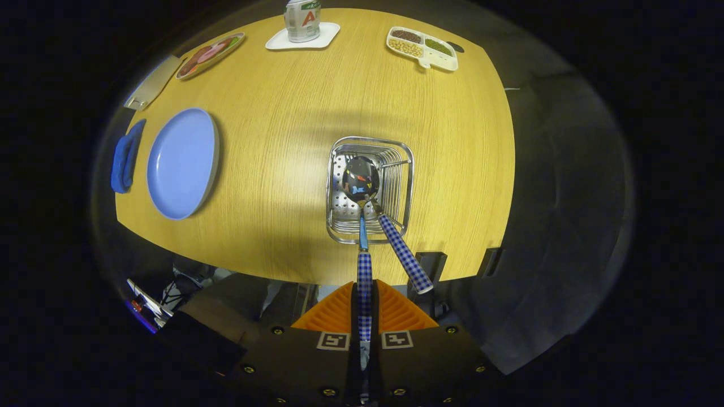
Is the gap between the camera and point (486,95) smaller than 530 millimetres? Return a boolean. true
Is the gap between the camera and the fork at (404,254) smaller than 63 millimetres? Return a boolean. false
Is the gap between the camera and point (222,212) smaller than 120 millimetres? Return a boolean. false
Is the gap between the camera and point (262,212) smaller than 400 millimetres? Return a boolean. true
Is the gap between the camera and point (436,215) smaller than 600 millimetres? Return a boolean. true
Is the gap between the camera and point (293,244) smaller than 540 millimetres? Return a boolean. true
